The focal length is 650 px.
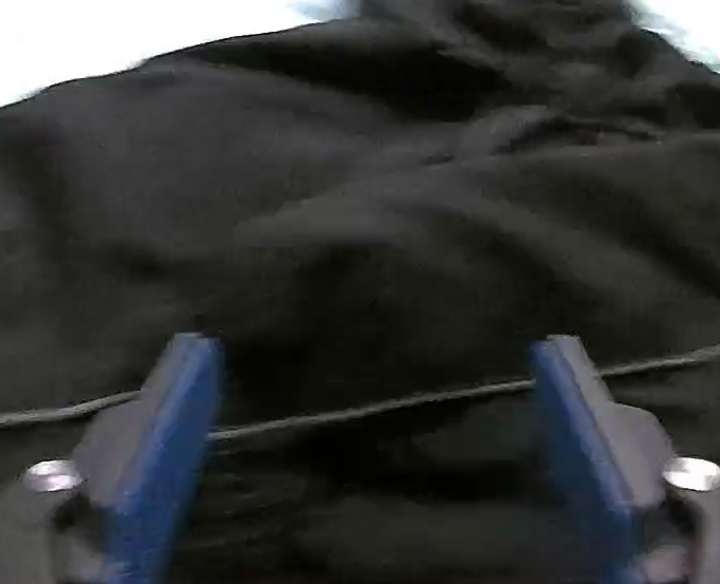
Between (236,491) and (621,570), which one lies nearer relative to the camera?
(621,570)

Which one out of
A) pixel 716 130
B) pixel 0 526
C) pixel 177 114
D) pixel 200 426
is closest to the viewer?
pixel 0 526

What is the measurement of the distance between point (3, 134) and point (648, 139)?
1.056ft

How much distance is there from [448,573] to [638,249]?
16.0 cm

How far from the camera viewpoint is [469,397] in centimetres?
20.7

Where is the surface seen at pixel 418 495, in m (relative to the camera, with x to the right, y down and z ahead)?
(0.018, 0.065, 0.198)

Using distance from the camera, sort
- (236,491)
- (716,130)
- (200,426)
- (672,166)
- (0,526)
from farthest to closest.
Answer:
1. (716,130)
2. (672,166)
3. (236,491)
4. (200,426)
5. (0,526)

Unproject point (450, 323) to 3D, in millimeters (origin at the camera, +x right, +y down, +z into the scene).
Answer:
(28, 10, 205)

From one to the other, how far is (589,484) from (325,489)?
114mm

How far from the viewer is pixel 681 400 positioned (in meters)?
0.226

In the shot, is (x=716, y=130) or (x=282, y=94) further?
(x=716, y=130)

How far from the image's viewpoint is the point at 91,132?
22.7cm

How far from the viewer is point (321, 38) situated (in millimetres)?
273

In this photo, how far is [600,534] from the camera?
3.24 inches

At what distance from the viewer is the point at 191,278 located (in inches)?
8.36

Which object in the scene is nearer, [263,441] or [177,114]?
[263,441]

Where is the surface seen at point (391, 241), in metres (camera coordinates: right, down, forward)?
(0.010, -0.016, 0.204)

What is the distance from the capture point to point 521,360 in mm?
213

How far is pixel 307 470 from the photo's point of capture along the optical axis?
7.48 inches

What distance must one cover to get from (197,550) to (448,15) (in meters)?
0.267

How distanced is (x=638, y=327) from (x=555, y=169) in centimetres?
7.6

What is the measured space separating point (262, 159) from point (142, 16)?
11.1 centimetres

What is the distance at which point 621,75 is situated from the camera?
13.54 inches
